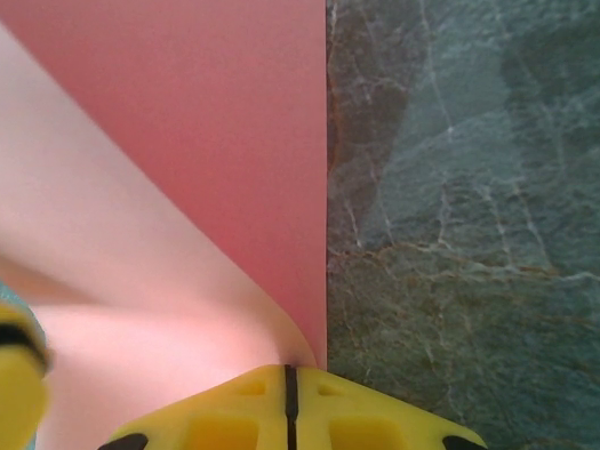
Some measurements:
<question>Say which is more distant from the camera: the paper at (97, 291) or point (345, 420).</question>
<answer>Of the paper at (97, 291) and point (345, 420), the more remote from the camera is the paper at (97, 291).</answer>
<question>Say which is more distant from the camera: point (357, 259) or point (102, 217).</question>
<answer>Of point (357, 259) and point (102, 217), the more remote from the camera is point (102, 217).</answer>
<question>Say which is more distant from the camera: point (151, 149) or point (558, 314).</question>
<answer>Of point (151, 149) and point (558, 314), the more remote from the camera is point (151, 149).</answer>
